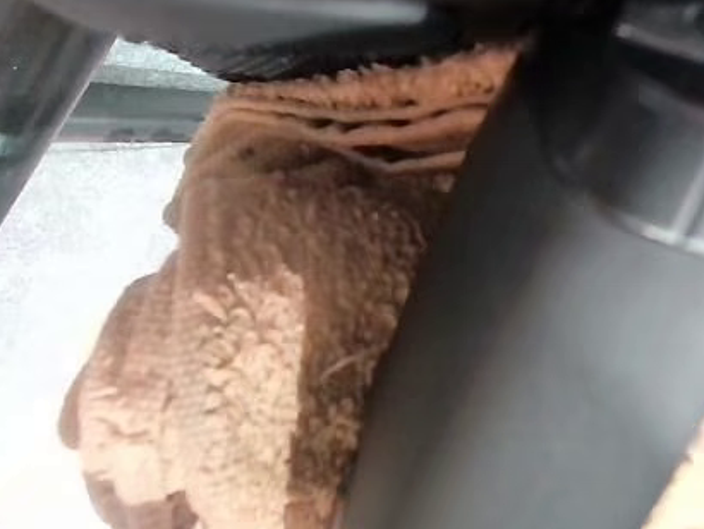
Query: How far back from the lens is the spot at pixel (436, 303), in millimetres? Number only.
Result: 68
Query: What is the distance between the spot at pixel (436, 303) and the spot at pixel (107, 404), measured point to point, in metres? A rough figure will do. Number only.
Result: 0.06
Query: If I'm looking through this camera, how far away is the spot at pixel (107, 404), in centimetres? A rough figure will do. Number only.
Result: 9
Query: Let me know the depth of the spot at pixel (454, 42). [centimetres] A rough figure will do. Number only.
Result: 6
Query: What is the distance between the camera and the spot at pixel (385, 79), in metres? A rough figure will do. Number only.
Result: 0.07
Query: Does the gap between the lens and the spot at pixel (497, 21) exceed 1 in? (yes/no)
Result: Yes.
